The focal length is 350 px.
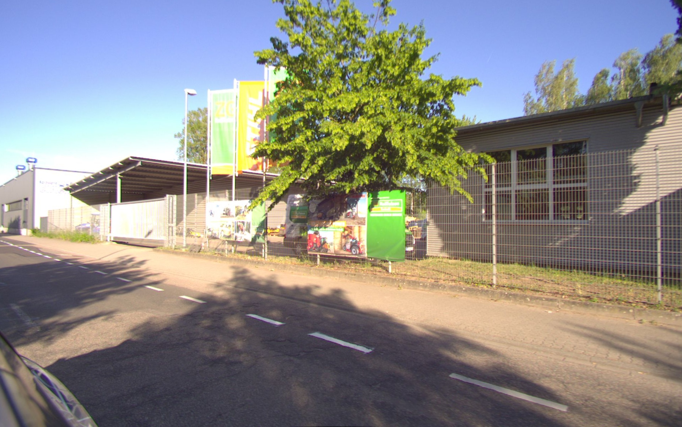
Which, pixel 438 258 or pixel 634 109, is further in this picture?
pixel 438 258

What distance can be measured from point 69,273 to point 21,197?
4460 centimetres

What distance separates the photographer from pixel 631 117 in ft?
30.3

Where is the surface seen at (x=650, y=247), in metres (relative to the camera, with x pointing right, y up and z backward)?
(7.93, -0.87, -8.91)

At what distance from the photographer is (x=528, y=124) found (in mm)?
10654

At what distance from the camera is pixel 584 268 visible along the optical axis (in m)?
9.83

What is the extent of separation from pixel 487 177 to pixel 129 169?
83.5 ft

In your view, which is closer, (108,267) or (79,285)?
(79,285)

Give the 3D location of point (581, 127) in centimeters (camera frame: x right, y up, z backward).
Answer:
(690, 231, -995)

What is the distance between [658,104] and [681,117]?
0.59 m

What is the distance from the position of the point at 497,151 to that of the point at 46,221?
4285 cm

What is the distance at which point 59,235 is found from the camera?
99.9ft

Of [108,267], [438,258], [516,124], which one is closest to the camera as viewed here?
[516,124]

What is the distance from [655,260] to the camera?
8861mm

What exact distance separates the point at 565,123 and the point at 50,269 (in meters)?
17.2

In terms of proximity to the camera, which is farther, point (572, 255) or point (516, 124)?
point (516, 124)

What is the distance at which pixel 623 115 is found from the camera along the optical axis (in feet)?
30.7

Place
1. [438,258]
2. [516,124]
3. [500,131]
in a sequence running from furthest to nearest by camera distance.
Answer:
[438,258], [500,131], [516,124]

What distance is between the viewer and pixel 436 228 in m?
12.8

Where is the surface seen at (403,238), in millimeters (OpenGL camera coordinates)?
(1634, -607, -8563)

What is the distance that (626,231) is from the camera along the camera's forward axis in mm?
9241

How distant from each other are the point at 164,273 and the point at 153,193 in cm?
3318

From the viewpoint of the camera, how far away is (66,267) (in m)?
13.3
